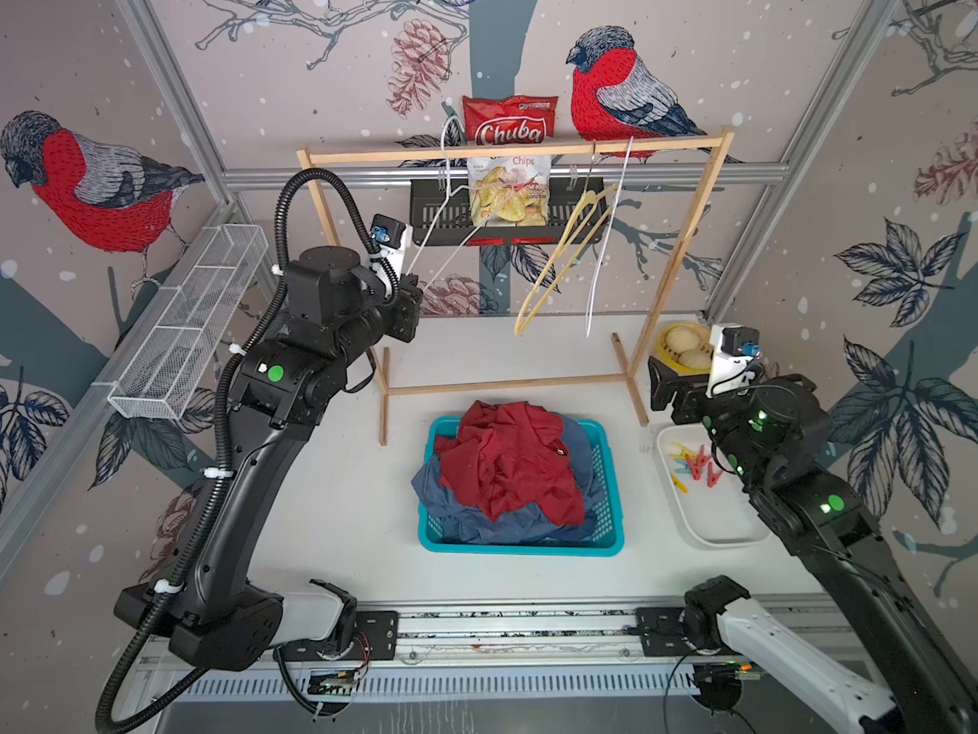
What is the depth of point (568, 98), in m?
0.87
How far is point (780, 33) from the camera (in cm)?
78.1
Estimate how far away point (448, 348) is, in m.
1.18
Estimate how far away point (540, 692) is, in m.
0.70
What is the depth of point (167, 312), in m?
0.75
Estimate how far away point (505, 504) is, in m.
0.79
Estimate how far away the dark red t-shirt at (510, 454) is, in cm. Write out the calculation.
Endpoints: (510, 402), (510, 506)
True size ≈ 18.4 cm
Size in pixels = 506 - 402 = 104 px
Focal length ≈ 440 px
Distance = focal length · true size / size in pixels = 440 · 18.4 / 104 = 77.8 cm
